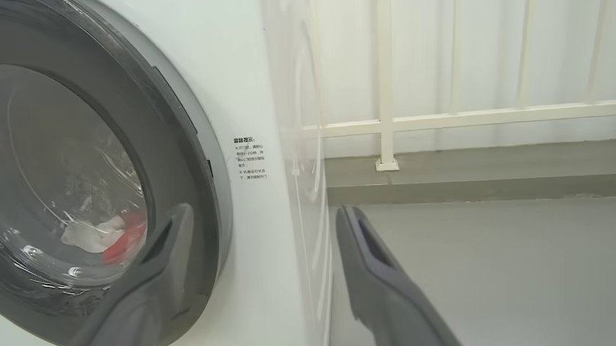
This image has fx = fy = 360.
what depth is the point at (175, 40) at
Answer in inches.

Maybe 12.9 inches.

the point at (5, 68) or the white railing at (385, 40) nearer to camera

the point at (5, 68)

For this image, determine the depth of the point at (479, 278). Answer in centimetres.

Roughly 89.5 centimetres from the viewpoint.

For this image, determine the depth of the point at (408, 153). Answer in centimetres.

About 147.4 centimetres.

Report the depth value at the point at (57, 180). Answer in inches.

It's 20.0 inches away.

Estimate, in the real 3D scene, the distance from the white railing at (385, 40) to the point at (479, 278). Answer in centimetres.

Looks like 75.8 centimetres.

